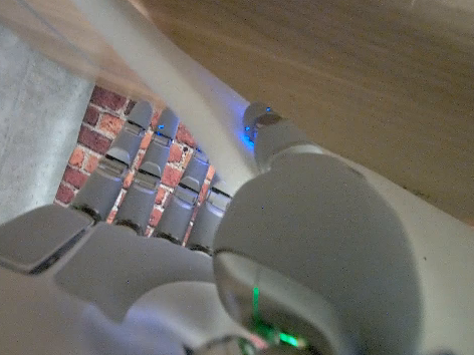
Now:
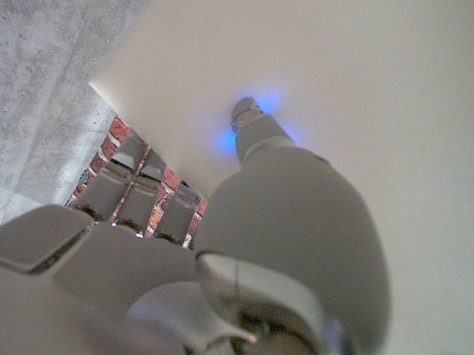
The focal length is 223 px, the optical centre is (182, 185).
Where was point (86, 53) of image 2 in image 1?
[14, 161]
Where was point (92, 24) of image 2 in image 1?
[15, 138]
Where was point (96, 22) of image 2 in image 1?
[18, 136]
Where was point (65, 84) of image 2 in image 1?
out of view
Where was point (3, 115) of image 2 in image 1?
out of view
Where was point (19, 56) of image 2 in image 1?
out of view
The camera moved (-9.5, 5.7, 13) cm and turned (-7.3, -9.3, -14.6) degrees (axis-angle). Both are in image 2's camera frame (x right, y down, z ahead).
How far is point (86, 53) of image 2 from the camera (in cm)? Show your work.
In image 1: (14, 161)
Lens distortion: small, but non-square pixels can throw off triangulation
Depth by eye ≈ 58.6 cm
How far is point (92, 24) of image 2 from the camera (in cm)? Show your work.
In image 1: (15, 138)
Lens distortion: small, but non-square pixels can throw off triangulation
Depth by eye ≈ 55.2 cm
